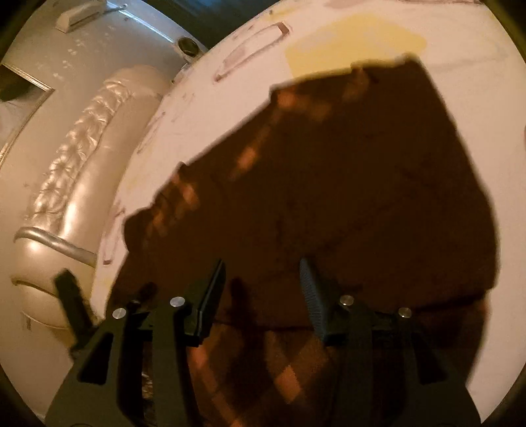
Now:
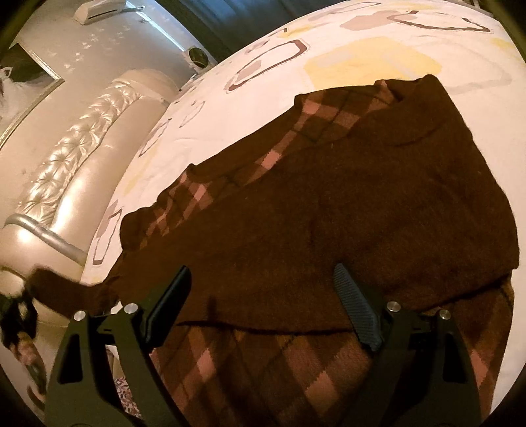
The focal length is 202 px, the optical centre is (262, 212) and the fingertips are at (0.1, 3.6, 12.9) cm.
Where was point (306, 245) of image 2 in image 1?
[274, 243]
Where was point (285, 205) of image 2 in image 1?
[257, 204]
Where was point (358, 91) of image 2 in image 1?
[333, 77]
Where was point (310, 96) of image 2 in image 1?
[285, 86]
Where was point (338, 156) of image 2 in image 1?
[308, 150]
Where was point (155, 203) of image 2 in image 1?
[152, 203]
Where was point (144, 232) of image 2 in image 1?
[144, 232]
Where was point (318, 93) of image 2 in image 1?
[293, 82]
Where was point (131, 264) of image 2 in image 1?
[137, 264]
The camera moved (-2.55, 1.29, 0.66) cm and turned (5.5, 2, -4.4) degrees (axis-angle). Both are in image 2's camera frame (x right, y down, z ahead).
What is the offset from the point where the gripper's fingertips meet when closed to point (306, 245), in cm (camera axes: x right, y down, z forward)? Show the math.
Same point in image 1: (274, 243)
Lens distortion: small
Without the rotation = (274, 243) rotated by (-5.5, -2, 4.4) degrees = (264, 264)
Parallax in x = 264 - 306 = -42 px
Pixels from centre = 264 - 262 = 2 px
Depth = (focal length · move right - pixels from centre · move ahead) / parallax = (202 · (-2.55) - 2 · 0.66) / (-42) = (-515.1 - 1.32) / (-42) = -516.42 / (-42) = 12.3 cm
Right of the camera = (x - centre x) · depth / focal length = (306 - 262) · 12.3 / 202 = 2.7 cm
Down from the camera = (y - centre y) · depth / focal length = (245 - 212) · 12.3 / 202 = 2.0 cm
Offset = (right, down, depth) - fingertips = (2.7, 2.0, 12.3) - (0.1, 3.6, 12.9) = (2.6, -1.6, -0.6) cm
Between the fingers? maybe
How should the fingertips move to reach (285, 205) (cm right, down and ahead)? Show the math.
Same point in image 1: (257, 204)
Lens distortion: small
Without the rotation = (257, 204) rotated by (-5.5, -2, 4.4) degrees = (250, 223)
Parallax in x = 250 - 285 = -35 px
Pixels from centre = 250 - 262 = -12 px
Depth = (focal length · move right - pixels from centre · move ahead) / parallax = (202 · (-2.55) - (-12) · 0.66) / (-35) = (-515.1 - (-7.92)) / (-35) = -507.18 / (-35) = 14.5 cm
Right of the camera = (x - centre x) · depth / focal length = (285 - 262) · 14.5 / 202 = 1.7 cm
Down from the camera = (y - centre y) · depth / focal length = (205 - 212) · 14.5 / 202 = -0.5 cm
Offset = (right, down, depth) - fingertips = (1.7, -0.5, 14.5) - (0.1, 3.6, 12.9) = (1.6, -4.1, 1.6) cm
Between the fingers? no
